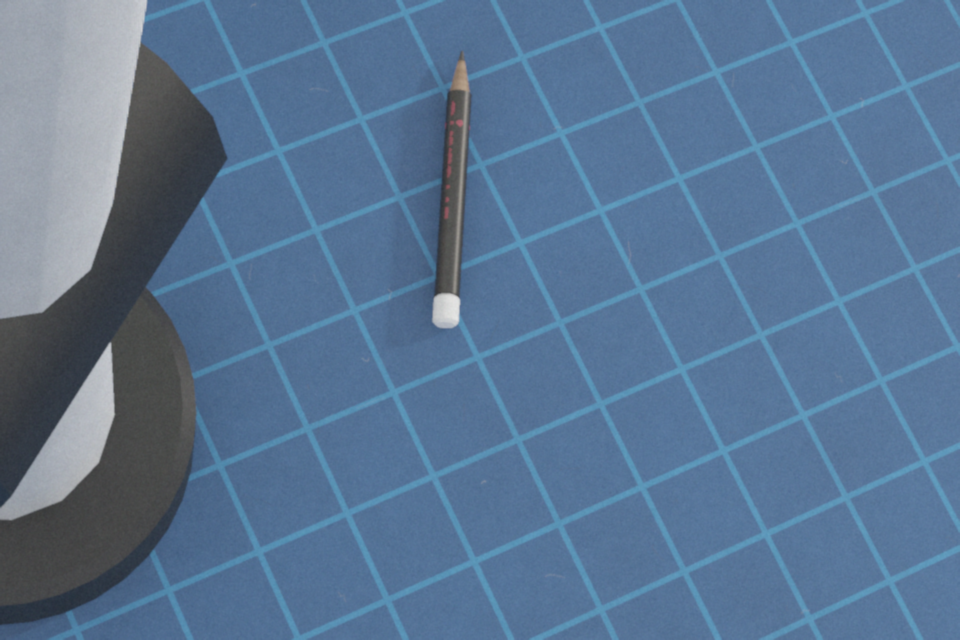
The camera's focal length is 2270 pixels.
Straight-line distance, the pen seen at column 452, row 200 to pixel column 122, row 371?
Estimated: 12.4cm.
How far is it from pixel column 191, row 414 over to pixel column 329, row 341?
Close to 6.3cm.
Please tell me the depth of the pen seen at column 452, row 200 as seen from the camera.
Around 71.9cm.
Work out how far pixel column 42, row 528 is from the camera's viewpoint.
Roughly 64.1cm.
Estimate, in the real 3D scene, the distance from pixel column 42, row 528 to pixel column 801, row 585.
I get 23.2cm.
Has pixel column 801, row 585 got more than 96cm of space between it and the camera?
Nope.
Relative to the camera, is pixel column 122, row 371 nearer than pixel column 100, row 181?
Nope.
